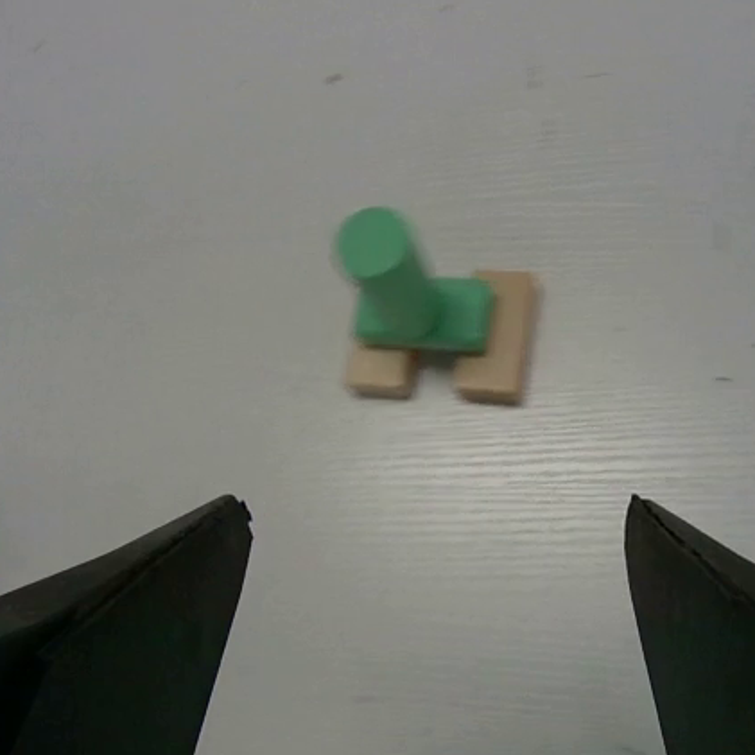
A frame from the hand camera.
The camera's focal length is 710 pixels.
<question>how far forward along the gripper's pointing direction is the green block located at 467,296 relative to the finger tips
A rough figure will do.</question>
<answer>That'd be 6 in.</answer>
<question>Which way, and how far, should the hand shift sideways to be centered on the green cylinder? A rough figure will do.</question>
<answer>Best guess: 1 in to the left.</answer>
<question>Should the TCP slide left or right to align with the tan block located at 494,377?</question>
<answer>Pretty sure it's right.</answer>
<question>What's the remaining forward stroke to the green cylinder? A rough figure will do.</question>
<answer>5 in more.</answer>
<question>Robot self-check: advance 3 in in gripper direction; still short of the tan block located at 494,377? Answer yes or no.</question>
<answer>Yes</answer>
